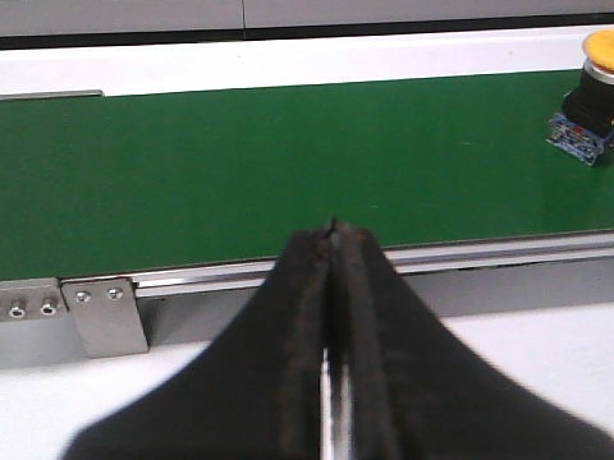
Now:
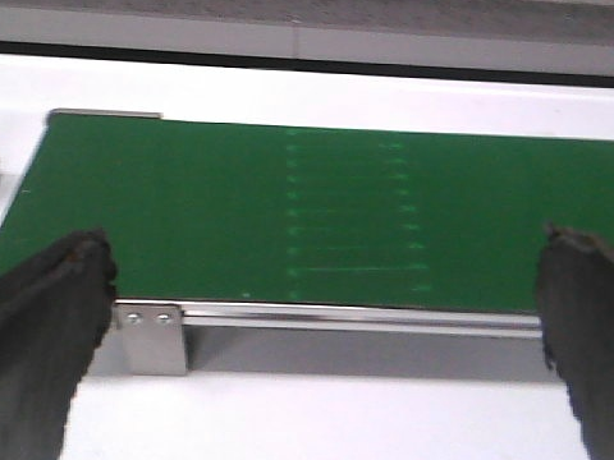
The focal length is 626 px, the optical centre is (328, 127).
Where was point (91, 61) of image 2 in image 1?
[33, 50]
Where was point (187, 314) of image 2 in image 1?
[139, 286]
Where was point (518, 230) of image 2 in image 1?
[475, 169]
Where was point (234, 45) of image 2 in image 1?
[180, 19]
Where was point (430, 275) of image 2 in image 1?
[387, 221]
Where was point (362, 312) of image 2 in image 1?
hidden
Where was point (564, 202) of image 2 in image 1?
[520, 137]
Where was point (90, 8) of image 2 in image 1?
out of view
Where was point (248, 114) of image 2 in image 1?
[200, 87]
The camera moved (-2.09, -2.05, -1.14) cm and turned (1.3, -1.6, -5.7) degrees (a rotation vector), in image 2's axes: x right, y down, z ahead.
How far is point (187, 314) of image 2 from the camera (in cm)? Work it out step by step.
In image 1: (139, 286)
Lens distortion: small
Corrected for the turn = (139, 286) rotated by (-1.3, 1.6, 5.7) degrees = (141, 281)
Shift in x = 141 - 187 = -46 px
Pixels from centre = 141 - 328 = -187 px
Depth = (focal length × move right - pixels from centre × move ahead) / shift = (626 × (-2.09) - (-187) × (-1.14)) / (-46) = (-1308.34 - 213.18) / (-46) = -1521.52 / (-46) = 33.1 cm
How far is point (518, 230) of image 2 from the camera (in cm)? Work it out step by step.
In image 1: (475, 169)
Lens distortion: small
Corrected for the turn = (475, 169) rotated by (-1.3, 1.6, 5.7) degrees = (488, 199)
Shift in y = 199 - 230 = -31 px
Pixels from centre = 199 - 127 = 72 px
Depth = (focal length × move down - pixels from centre × move ahead) / shift = (626 × (-2.05) - 72 × (-1.14)) / (-31) = (-1283.3 - (-82.08)) / (-31) = -1201.22 / (-31) = 38.7 cm
